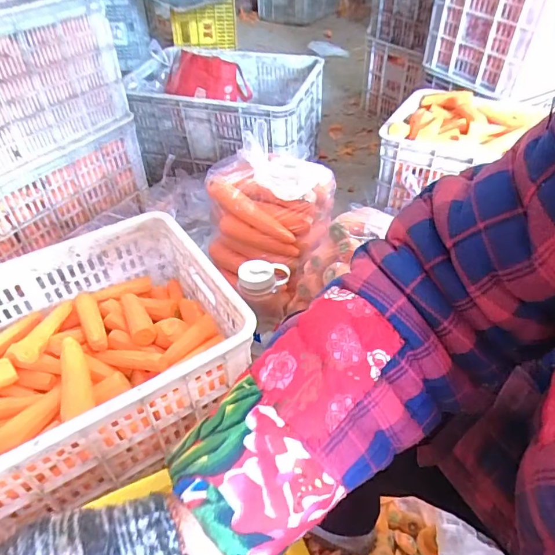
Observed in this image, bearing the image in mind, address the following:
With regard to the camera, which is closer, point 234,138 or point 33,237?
point 33,237

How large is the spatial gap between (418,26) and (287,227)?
103.6 cm

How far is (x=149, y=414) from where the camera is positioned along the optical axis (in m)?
0.601

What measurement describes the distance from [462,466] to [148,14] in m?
2.541

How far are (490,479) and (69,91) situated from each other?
988 mm

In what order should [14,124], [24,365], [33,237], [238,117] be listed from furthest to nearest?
[238,117]
[33,237]
[14,124]
[24,365]

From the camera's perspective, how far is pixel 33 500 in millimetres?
561

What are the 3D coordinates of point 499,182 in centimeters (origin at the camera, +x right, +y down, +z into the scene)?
(11.2, -4.8, 22.0)

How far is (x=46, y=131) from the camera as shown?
2.949 feet

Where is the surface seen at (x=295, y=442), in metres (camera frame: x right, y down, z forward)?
(0.009, 0.083, 0.217)

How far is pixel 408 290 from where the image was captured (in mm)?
249

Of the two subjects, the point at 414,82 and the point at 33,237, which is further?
the point at 414,82

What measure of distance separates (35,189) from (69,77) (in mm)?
239

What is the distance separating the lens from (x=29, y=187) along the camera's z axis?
2.974 feet

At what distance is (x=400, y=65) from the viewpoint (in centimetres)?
152.1

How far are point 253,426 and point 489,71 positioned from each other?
4.238ft

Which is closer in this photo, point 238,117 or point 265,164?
point 265,164

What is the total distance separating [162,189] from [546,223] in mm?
1154

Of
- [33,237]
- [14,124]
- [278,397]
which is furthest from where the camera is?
[33,237]

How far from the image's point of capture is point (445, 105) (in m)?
1.169

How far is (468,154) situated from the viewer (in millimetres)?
987

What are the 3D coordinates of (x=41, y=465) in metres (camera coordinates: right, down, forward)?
(-0.291, 0.232, 0.536)

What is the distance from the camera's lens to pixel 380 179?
1080mm
